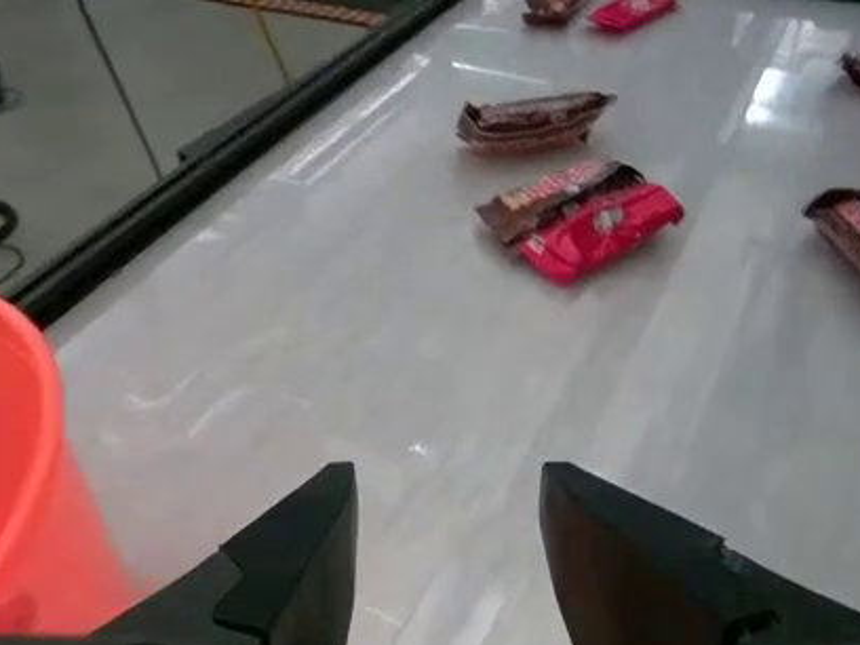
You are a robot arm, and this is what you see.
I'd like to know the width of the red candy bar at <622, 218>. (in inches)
1.3 inches

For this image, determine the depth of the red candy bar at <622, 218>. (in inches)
13.6 inches

